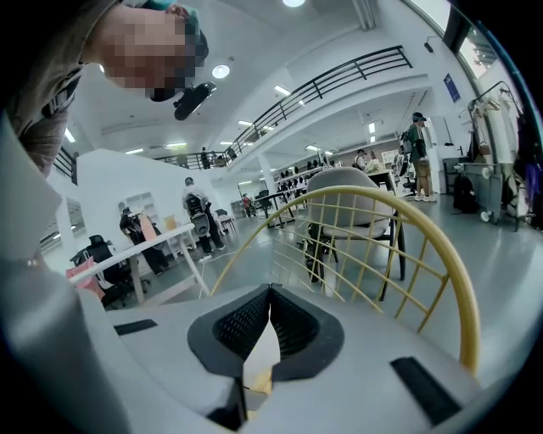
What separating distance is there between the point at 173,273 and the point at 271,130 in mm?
4526

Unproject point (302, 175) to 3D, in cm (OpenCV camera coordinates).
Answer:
(95.5, -137.5, 387.1)

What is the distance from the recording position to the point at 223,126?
207.37 inches

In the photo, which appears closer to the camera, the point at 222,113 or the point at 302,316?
the point at 302,316

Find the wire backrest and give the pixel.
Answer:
(425,246)

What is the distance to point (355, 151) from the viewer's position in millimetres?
6380

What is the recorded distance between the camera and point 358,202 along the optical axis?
0.455m

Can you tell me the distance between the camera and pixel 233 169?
5461 mm

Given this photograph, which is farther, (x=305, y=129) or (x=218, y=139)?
(x=218, y=139)

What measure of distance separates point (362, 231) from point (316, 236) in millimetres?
363

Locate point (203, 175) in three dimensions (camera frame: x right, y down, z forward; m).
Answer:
(-2.287, -1.427, 3.780)

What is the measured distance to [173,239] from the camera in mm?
2770

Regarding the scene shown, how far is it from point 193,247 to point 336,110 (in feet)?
16.704

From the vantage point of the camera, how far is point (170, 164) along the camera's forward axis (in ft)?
9.673

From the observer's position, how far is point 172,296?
0.526 metres

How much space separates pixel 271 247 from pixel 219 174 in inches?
191.09

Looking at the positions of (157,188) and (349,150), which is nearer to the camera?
(157,188)

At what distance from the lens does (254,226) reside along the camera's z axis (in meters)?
3.614
